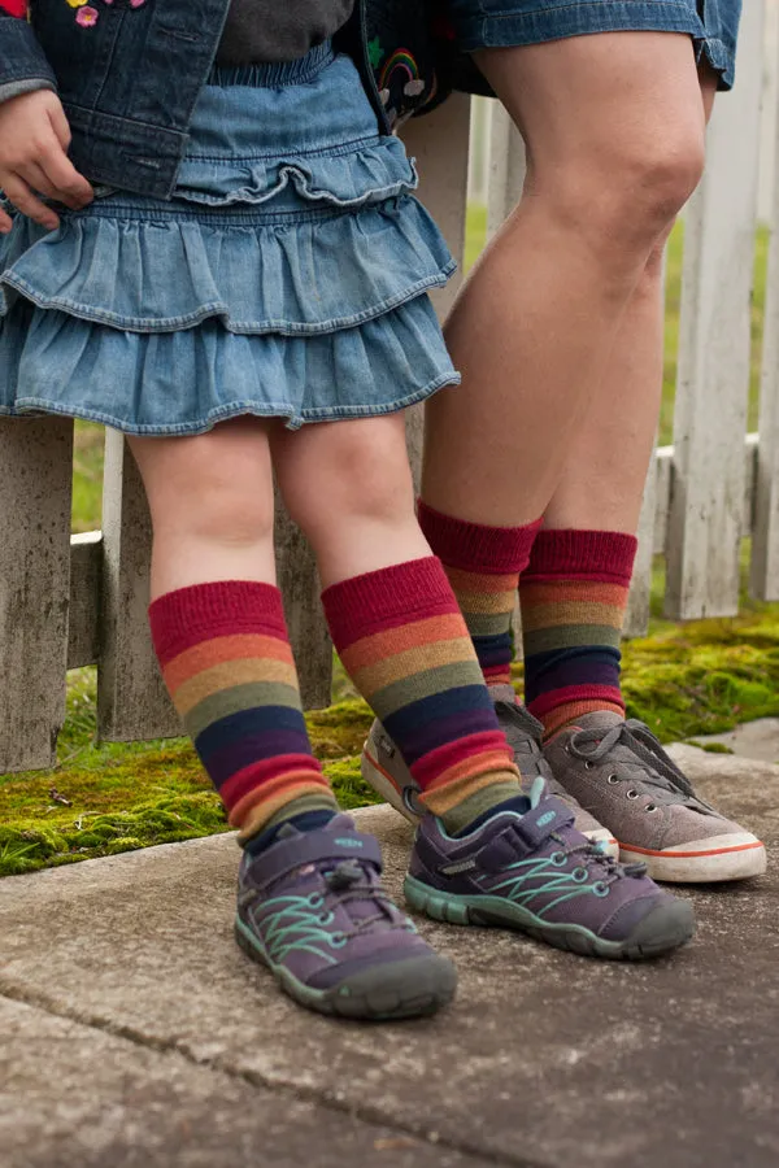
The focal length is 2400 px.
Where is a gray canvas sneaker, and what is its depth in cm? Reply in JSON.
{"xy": [525, 758], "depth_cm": 165.5}
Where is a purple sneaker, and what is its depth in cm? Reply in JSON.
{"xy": [543, 884], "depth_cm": 148.9}
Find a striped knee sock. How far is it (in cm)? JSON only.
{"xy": [423, 684], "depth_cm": 152.0}
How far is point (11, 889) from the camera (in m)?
1.571
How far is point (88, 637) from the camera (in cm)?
184.3
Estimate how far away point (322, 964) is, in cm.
137.4
